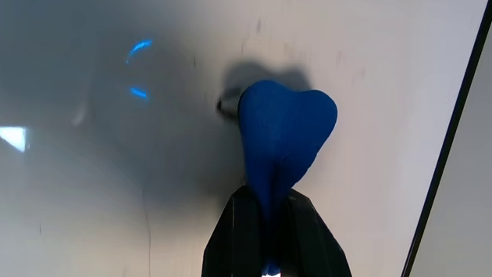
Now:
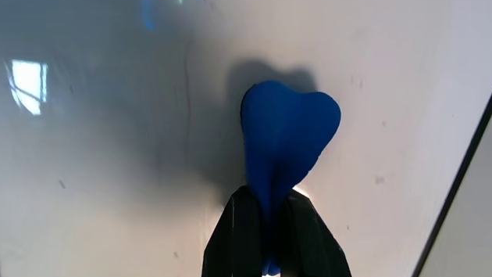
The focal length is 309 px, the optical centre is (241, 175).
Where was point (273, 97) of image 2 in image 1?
moved
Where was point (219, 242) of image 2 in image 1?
on the gripper
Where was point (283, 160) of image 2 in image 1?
moved
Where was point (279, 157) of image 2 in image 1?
moved
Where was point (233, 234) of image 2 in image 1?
on the gripper
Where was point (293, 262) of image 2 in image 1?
on the gripper
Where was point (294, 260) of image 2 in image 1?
on the gripper
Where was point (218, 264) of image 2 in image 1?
on the gripper
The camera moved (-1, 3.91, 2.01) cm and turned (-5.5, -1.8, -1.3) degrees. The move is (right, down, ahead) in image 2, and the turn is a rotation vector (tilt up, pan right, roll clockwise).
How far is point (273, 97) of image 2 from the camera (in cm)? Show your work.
Match in image 1: it moved, so can't triangulate
Estimated depth ~ 10.5 cm
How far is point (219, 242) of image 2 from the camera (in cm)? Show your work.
Match in image 1: it moves with the camera, so can't triangulate
Estimated depth ~ 8.6 cm
